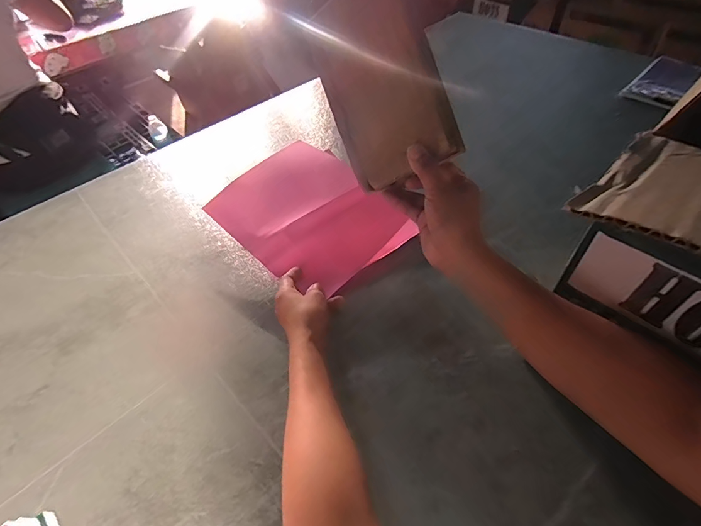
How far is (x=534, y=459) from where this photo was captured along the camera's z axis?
0.384 m

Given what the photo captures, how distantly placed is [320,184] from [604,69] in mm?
827

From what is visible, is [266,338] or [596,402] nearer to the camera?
[596,402]

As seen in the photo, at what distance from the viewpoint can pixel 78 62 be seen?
1.355m

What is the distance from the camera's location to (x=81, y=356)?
49.5 cm

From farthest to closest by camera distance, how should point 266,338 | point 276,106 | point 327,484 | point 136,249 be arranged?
point 276,106, point 136,249, point 266,338, point 327,484

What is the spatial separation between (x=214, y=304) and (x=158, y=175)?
0.345 meters

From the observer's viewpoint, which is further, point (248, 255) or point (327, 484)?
point (248, 255)

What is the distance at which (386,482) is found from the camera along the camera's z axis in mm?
379

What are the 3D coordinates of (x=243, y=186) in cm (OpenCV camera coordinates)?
(-17.3, -12.4, 61.0)

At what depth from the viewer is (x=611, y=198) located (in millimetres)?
166

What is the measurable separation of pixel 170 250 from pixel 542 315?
533 mm

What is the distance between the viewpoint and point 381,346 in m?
0.469

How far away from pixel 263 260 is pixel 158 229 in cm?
22.6

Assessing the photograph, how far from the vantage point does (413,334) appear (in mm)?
476

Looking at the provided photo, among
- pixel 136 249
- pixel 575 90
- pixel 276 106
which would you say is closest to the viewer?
pixel 136 249

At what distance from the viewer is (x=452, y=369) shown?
450 millimetres

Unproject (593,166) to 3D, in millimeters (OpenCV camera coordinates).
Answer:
(555, -221, 865)

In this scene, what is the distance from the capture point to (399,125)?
14.99 inches

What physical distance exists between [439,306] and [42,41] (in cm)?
170.3

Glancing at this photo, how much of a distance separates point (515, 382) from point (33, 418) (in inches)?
22.07

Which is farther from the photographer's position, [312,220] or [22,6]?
[22,6]

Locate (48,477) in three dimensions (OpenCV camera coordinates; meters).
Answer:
(-0.318, 0.225, 0.399)
